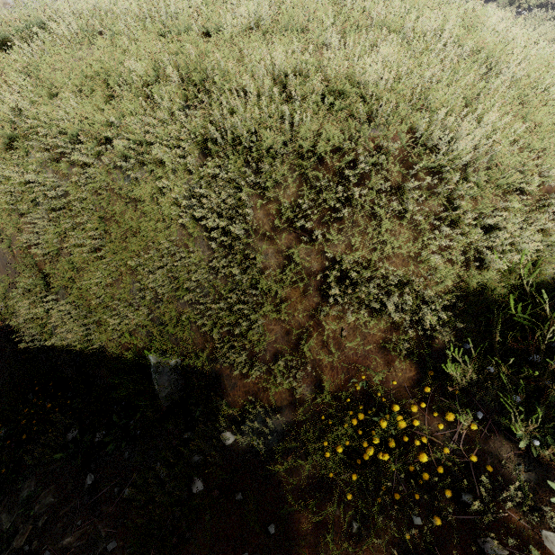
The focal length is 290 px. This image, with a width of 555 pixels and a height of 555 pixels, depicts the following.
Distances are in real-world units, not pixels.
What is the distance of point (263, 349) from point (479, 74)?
2.84 m

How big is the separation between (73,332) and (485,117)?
14.9 feet

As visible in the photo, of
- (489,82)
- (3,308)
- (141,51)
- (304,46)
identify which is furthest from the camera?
(3,308)

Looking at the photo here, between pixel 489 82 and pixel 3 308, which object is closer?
pixel 489 82

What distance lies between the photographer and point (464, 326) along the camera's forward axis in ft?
7.46

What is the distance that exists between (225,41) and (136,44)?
3.22 feet

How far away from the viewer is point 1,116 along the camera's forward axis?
286cm

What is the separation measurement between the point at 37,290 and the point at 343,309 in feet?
10.8

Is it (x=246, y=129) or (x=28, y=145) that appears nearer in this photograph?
(x=246, y=129)

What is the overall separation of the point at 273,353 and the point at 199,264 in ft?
3.62

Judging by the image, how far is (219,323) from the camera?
2725mm

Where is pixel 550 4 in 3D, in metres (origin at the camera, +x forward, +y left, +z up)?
(8.51, -8.02, 8.02)

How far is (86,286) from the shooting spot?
3.08m

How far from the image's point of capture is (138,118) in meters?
2.58

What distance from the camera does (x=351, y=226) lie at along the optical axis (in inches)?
96.2

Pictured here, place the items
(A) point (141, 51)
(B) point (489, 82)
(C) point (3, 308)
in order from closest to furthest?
(B) point (489, 82)
(A) point (141, 51)
(C) point (3, 308)

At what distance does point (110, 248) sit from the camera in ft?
9.89

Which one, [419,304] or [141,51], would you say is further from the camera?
[141,51]

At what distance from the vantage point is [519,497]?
1.65 meters

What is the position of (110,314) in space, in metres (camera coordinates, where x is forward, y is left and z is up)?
(3.06, 1.79, -0.40)

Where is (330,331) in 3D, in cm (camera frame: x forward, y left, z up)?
(247, -45, -46)

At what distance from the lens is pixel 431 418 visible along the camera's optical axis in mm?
2137

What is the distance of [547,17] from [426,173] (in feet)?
33.4
